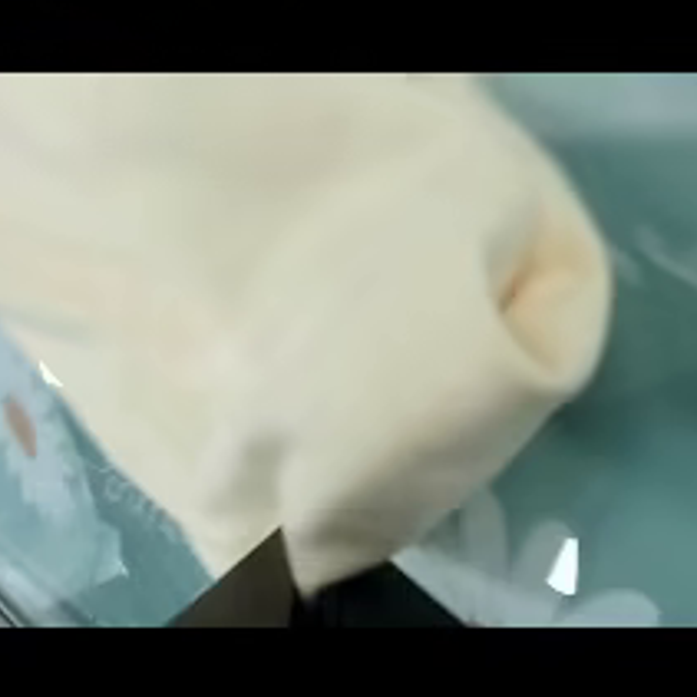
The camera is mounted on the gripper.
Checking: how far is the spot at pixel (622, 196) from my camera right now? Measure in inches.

About 5.3 in.

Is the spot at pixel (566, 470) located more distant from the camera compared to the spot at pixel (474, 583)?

Nope.

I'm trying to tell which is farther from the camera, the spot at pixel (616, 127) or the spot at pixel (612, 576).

The spot at pixel (612, 576).

